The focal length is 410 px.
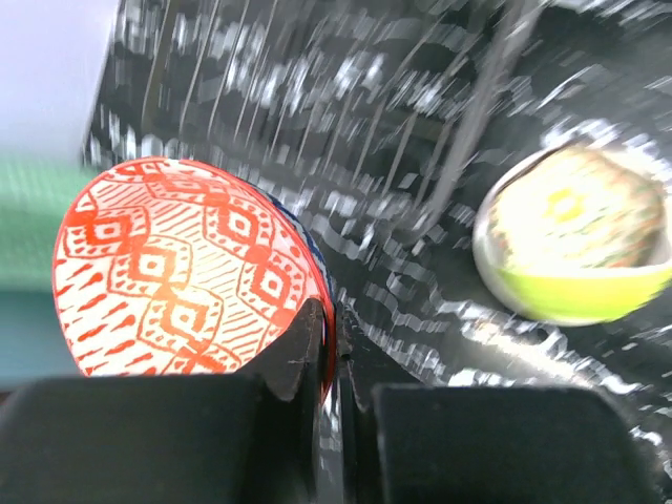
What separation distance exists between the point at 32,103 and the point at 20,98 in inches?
0.49

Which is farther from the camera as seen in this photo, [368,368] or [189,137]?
[189,137]

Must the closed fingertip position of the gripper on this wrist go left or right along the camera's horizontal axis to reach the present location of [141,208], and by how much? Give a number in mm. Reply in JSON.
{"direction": "left", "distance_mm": 75}

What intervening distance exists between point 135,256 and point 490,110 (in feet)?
0.951

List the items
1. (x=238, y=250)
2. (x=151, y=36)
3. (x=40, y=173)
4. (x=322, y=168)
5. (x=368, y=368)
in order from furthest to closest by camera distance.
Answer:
(x=151, y=36)
(x=40, y=173)
(x=322, y=168)
(x=238, y=250)
(x=368, y=368)

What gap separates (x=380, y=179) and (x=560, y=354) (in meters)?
0.208

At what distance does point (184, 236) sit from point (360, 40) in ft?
0.927

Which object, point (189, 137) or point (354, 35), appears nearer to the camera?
point (354, 35)

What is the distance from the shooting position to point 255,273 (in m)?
0.183

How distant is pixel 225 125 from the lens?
1.418 ft

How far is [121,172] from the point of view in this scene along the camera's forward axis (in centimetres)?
13.9

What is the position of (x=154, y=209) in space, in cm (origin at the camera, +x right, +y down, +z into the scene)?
(-7.3, -1.9, 16.3)

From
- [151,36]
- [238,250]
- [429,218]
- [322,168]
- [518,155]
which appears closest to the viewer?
[238,250]

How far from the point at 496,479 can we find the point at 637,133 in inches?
13.87

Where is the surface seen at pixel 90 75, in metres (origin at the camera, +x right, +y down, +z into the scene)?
(-0.299, -0.219, 0.490)

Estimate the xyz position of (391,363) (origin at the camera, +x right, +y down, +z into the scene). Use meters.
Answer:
(0.011, 0.023, 0.088)

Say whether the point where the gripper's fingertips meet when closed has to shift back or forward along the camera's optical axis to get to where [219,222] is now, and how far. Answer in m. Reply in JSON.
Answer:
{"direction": "forward", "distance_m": 0.025}

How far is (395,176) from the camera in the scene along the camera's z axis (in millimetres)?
366

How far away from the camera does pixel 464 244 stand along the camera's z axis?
13.63 inches

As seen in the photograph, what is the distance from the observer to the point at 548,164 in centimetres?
25.5

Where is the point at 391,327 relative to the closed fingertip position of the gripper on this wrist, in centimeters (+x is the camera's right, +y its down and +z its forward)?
(5.1, 4.6, 22.6)

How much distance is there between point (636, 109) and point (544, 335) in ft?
0.594

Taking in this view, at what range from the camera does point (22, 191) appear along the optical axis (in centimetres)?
37.9

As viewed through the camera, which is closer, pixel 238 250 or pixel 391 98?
pixel 238 250

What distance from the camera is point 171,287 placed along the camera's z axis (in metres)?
0.184

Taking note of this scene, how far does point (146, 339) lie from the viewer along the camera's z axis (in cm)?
18.0

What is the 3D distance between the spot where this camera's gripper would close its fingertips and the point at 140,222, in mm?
87
